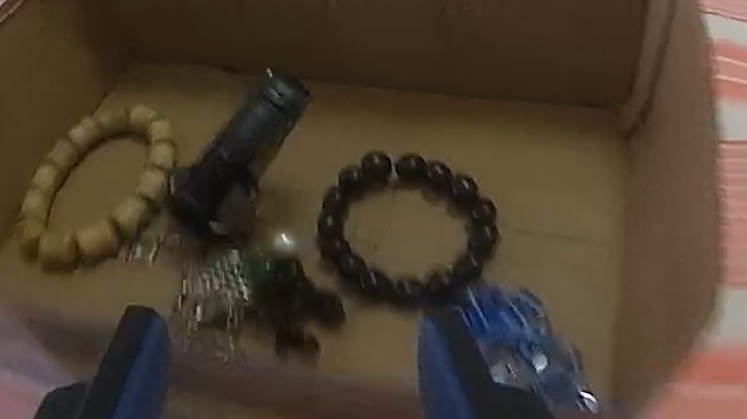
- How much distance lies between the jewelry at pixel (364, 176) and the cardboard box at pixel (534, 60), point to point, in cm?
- 9.5 centimeters
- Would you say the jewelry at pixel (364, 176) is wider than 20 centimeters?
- no
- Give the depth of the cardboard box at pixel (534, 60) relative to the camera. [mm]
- 315 millimeters
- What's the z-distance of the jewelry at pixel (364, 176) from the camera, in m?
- 0.309 meters
